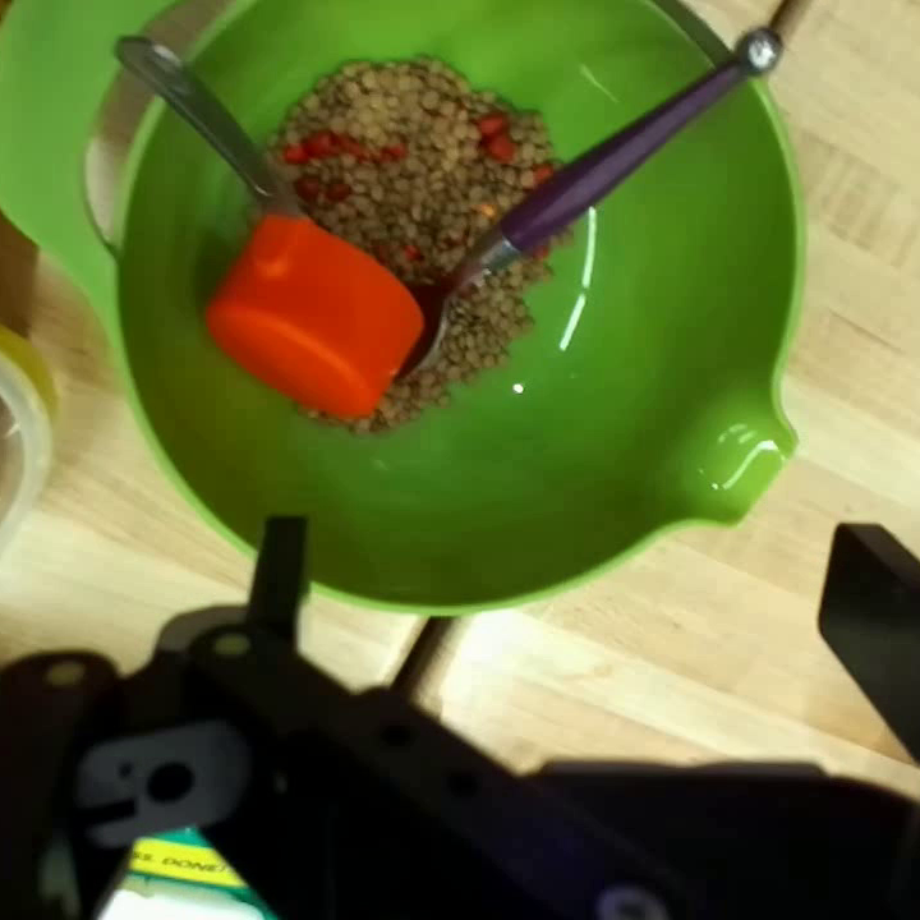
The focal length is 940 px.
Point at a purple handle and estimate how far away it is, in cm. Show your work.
Position in the image: (589, 176)
Opposite edges: (508, 241), (742, 57)
Apparent size = √((742 − 508)² + (241 − 57)²) = 298 px
True size ≈ 7.8 cm
Distance = focal length × true size / apparent size = 940 × 7.8 / 298 = 24.6 cm
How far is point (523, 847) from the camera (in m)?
0.075
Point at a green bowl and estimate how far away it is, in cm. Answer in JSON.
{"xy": [619, 438], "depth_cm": 31.5}
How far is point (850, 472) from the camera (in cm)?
38.0
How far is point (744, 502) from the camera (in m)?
0.290
